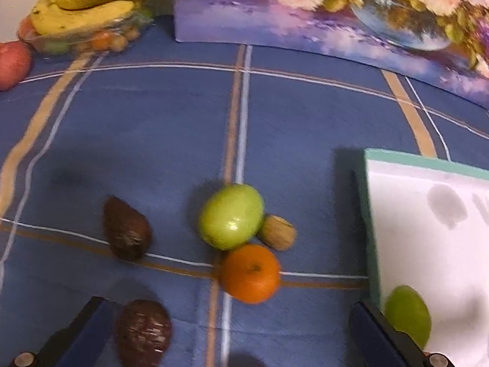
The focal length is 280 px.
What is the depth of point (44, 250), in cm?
19.9
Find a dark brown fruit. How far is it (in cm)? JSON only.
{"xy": [143, 331], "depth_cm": 15.5}
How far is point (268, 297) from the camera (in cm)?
17.7
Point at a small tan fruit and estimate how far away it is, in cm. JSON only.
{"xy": [276, 233], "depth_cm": 19.6}
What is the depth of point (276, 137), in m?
0.25
